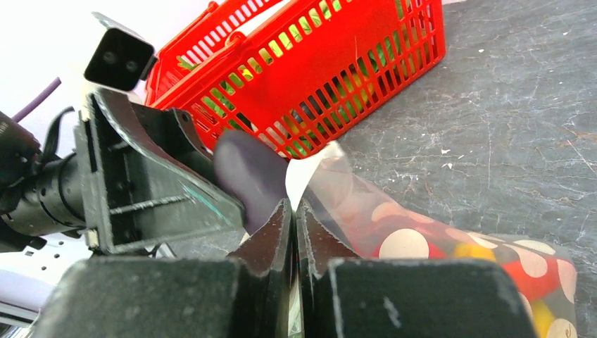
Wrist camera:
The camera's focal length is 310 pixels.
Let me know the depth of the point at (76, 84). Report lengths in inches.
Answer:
8.0 in.
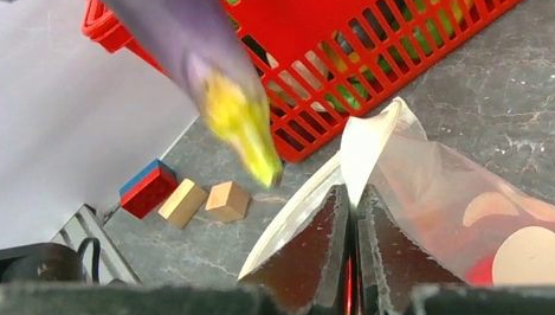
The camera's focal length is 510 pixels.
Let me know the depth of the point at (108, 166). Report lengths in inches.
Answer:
31.3 in.
